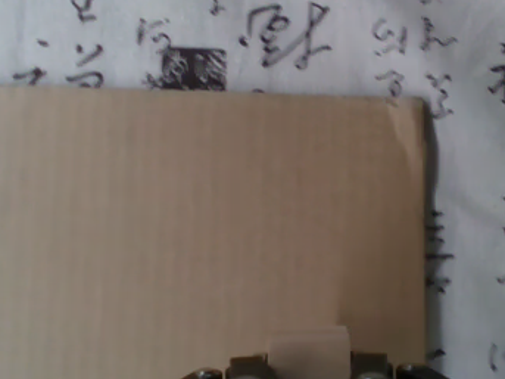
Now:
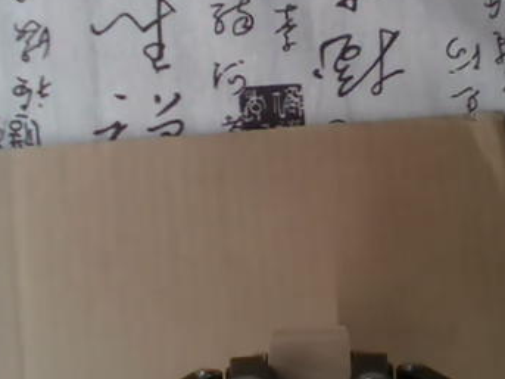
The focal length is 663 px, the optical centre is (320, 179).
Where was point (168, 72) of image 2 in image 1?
[93, 24]
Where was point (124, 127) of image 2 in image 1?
[43, 74]
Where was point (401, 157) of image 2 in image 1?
[314, 132]
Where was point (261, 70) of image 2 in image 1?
[186, 31]
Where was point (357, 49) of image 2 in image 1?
[285, 21]
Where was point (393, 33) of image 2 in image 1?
[323, 8]
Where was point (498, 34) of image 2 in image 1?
[427, 20]
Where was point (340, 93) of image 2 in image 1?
[264, 63]
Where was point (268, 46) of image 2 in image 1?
[196, 8]
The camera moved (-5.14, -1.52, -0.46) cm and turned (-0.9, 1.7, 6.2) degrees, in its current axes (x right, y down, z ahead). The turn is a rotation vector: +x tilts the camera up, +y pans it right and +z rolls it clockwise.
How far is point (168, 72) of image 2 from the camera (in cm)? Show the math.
Same point in image 1: (93, 24)
Lens distortion: small
Without the rotation = (93, 24) rotated by (0.9, -1.7, -6.2) degrees = (54, 38)
Disparity in x = 54 - 168 = -114 px
Pixels from centre = 54 - 320 = -266 px
Depth = (focal length * move right - pixels from centre * move ahead) / disparity = (663 * (-5.14) - (-266) * (-0.46)) / (-114) = (-3407.82 - 122.36) / (-114) = -3530.18 / (-114) = 31.0 cm
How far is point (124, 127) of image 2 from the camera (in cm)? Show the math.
Same point in image 1: (43, 74)
Lens distortion: small
Without the rotation = (43, 74) rotated by (0.9, -1.7, -6.2) degrees = (8, 94)
Disparity in x = 8 - 124 = -116 px
Pixels from centre = 8 - 320 = -312 px
Depth = (focal length * move right - pixels from centre * move ahead) / disparity = (663 * (-5.14) - (-312) * (-0.46)) / (-116) = (-3407.82 - 143.52) / (-116) = -3551.34 / (-116) = 30.6 cm
